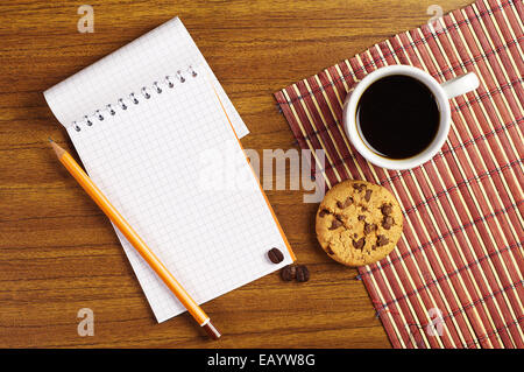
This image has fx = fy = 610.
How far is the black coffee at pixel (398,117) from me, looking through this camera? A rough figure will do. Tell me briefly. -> About 40 cm from the camera.
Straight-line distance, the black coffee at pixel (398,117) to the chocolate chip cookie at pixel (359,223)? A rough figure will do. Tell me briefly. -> Around 8 cm, point to point.
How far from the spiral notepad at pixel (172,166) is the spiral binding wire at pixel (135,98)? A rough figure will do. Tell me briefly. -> 5 cm
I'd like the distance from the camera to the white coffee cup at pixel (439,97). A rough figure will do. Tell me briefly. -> Estimated at 38 cm.
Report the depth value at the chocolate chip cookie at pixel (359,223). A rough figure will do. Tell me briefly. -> 42 cm, roughly.
